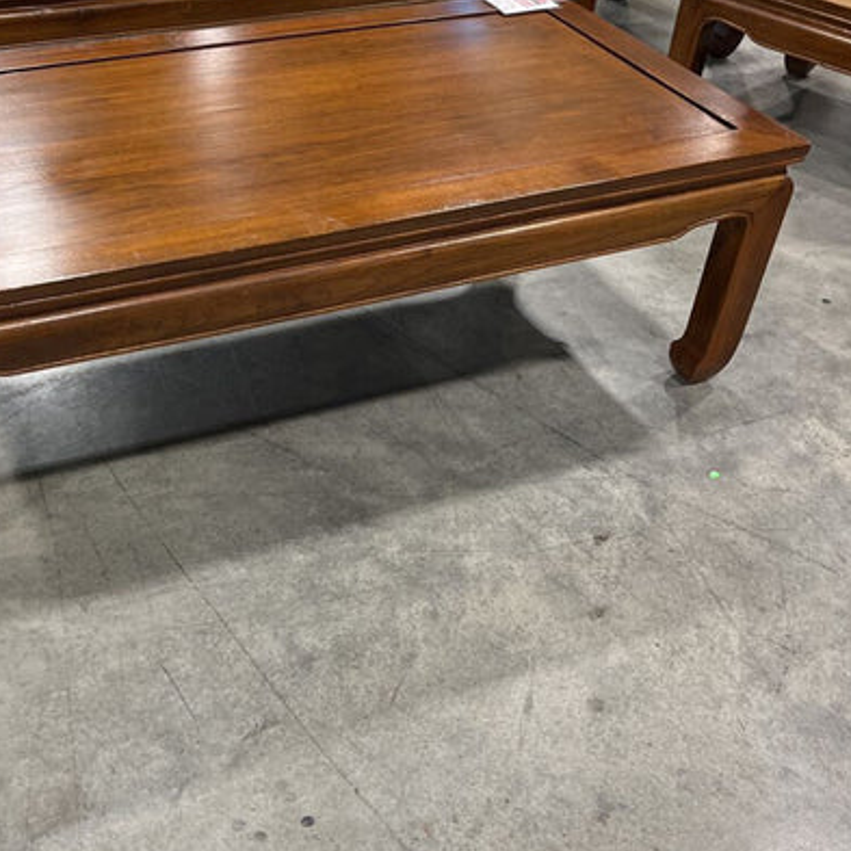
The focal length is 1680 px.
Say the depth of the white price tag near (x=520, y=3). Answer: 275.8 centimeters
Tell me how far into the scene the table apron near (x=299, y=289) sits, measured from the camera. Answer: 218.9 centimeters
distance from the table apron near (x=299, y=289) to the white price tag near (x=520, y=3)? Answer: 84.5 centimeters
